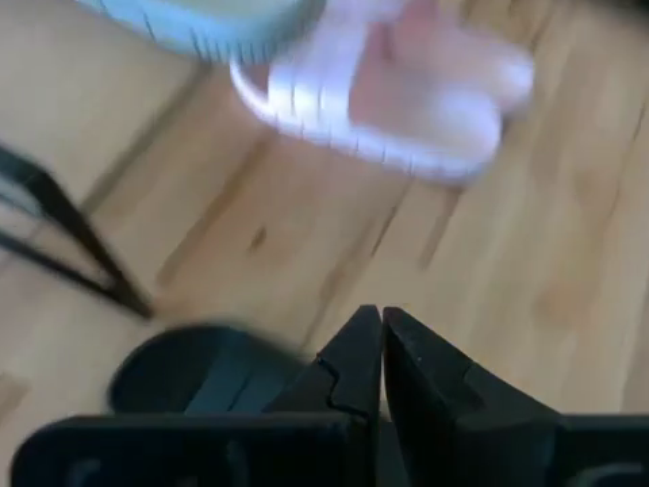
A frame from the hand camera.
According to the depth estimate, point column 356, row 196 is 37 centimeters from the camera.
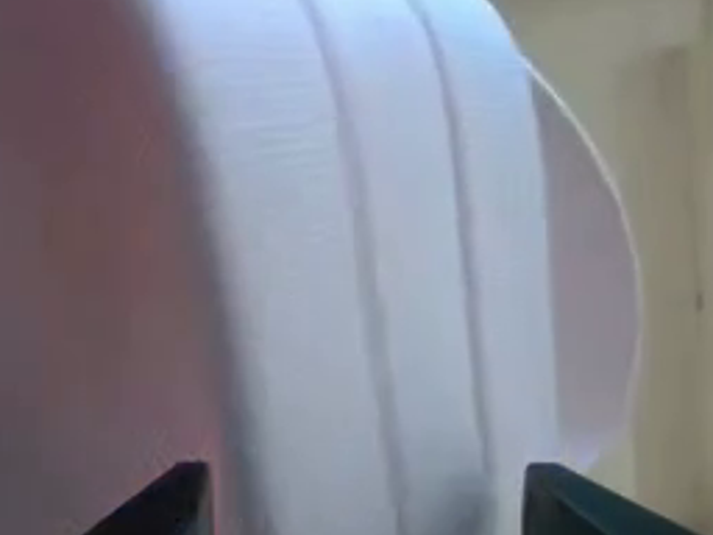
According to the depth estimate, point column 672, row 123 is 23 centimeters from the camera.
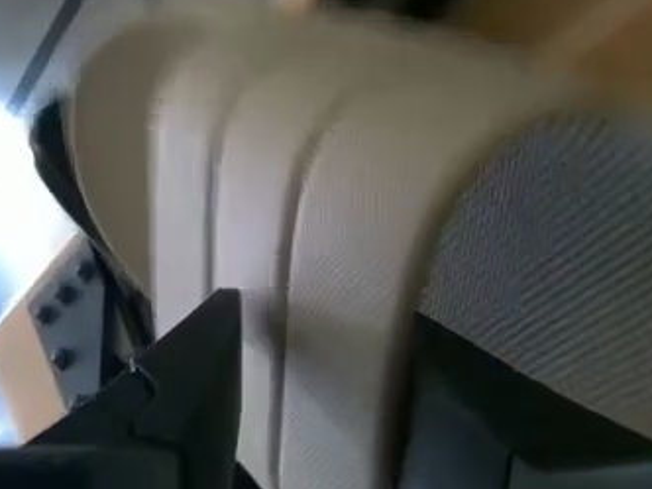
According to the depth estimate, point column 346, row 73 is 10 centimeters from the camera.
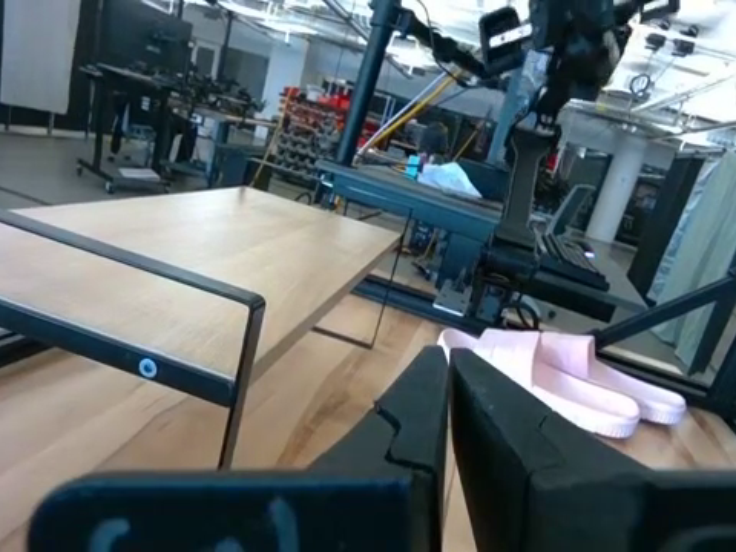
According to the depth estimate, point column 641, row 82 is 347 centimeters from the camera.
